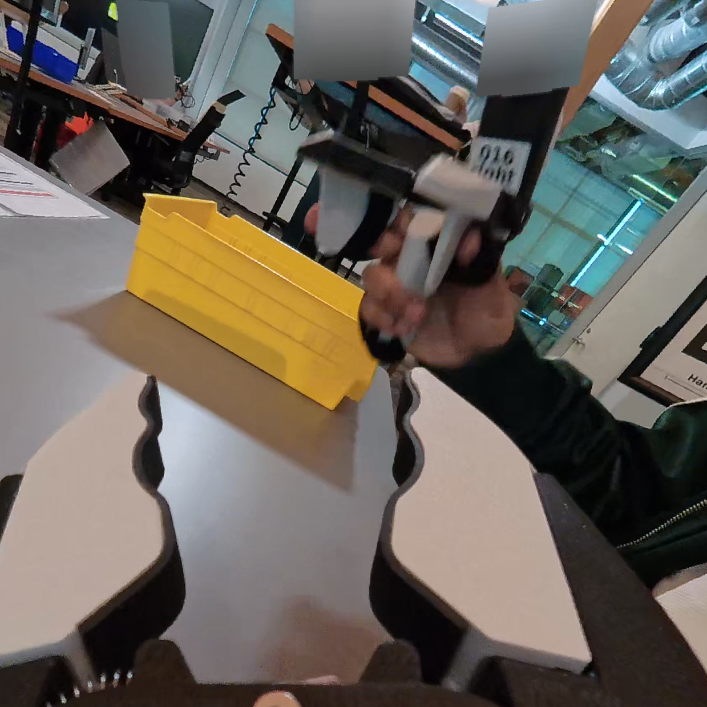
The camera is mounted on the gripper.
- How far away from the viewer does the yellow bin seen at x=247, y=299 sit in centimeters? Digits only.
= 47.0
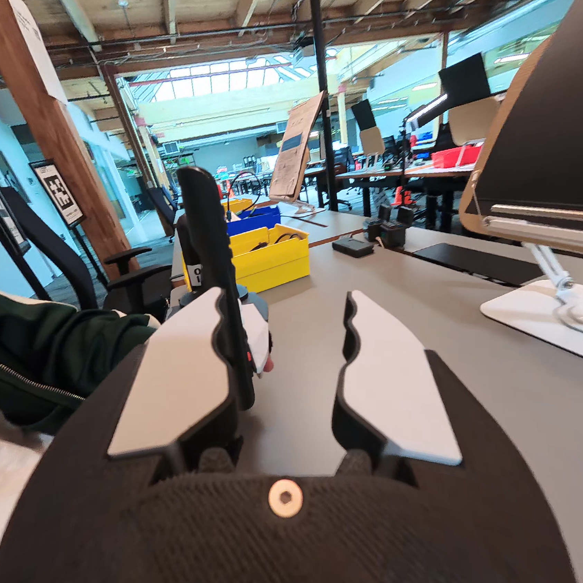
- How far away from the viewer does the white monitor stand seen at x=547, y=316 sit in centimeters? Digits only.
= 38.9
